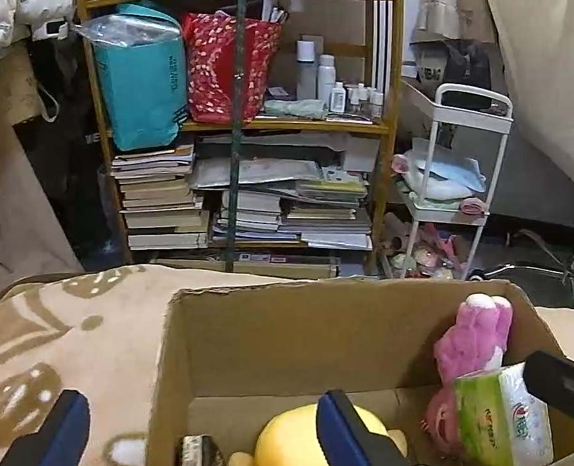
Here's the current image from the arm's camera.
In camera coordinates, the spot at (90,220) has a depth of 0.991 m.
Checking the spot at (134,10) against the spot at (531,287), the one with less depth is the spot at (134,10).
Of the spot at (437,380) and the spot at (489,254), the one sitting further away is the spot at (489,254).
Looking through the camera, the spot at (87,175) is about 0.942 m away.
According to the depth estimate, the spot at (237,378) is 0.274 m from the camera.
